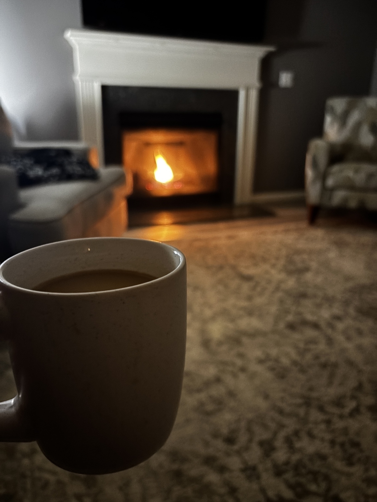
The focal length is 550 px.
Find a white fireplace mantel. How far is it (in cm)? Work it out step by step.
Pixel: (168, 73)
Edges: (73, 55), (257, 106)
Apparent size = √((257 − 73)² + (106 − 55)²) = 191 px
Actual size ≈ 143.1 cm
Distance = focal length × actual size ÷ apparent size = 550 × 143.1 ÷ 191 = 412.1 cm
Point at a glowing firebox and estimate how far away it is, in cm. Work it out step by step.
Pixel: (172, 161)
Edges: (123, 156), (217, 164)
Apparent size = √((217 − 123)² + (164 − 156)²) = 94 px
Actual size ≈ 78.4 cm
Distance = focal length × actual size ÷ apparent size = 550 × 78.4 ÷ 94 = 458.7 cm
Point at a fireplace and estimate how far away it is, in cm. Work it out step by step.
Pixel: (182, 87)
Edges: (66, 38), (254, 157)
Apparent size = √((254 − 66)² + (157 − 38)²) = 222 px
Actual size ≈ 173.7 cm
Distance = focal length × actual size ÷ apparent size = 550 × 173.7 ÷ 222 = 430.3 cm
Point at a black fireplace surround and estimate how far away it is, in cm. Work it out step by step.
Pixel: (173, 117)
Edges: (102, 102), (236, 137)
Apparent size = √((236 − 102)² + (137 − 102)²) = 138 px
Actual size ≈ 108.2 cm
Distance = focal length × actual size ÷ apparent size = 550 × 108.2 ÷ 138 = 431.2 cm
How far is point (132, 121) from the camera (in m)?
4.241
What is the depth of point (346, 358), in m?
2.322
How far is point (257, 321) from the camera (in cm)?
253.9
